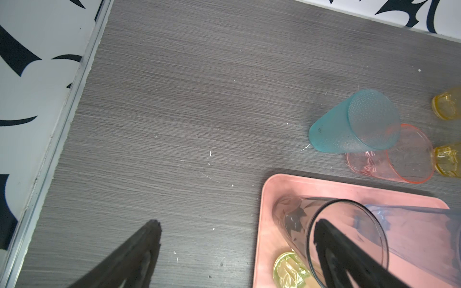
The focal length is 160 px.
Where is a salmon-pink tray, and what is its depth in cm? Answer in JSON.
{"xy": [282, 184], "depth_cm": 29.6}
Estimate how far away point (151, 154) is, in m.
0.283
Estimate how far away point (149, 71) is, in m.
0.312
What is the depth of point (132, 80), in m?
0.305
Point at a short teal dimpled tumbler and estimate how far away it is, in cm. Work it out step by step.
Location: (359, 126)
Edge pixels: (351, 96), (356, 152)
Apparent size = sqrt((356 - 351)**2 + (152 - 96)**2) = 56 px
Physical size ~ 7.4 cm
Depth = focal length * physical size / apparent size = 160 * 7.4 / 56 = 21.1 cm
